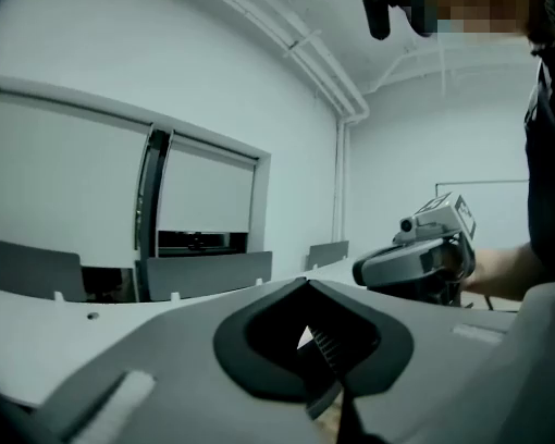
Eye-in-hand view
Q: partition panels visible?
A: yes
